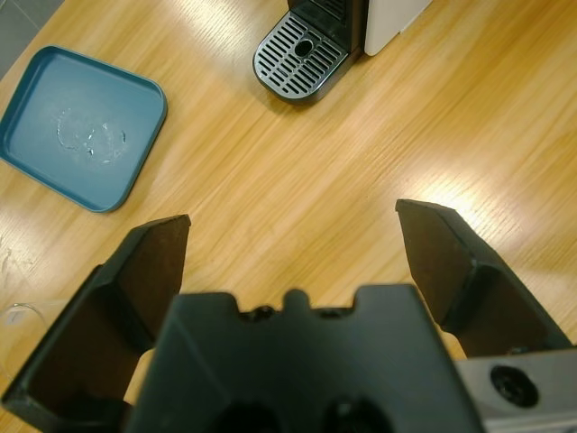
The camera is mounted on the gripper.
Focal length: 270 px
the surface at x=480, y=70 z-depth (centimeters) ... 26.4
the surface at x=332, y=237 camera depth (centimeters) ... 27.6
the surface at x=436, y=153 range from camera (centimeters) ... 26.5
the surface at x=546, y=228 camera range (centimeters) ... 24.3
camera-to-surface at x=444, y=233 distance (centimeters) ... 8.5
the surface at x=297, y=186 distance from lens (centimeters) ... 28.6
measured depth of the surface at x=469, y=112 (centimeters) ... 26.3
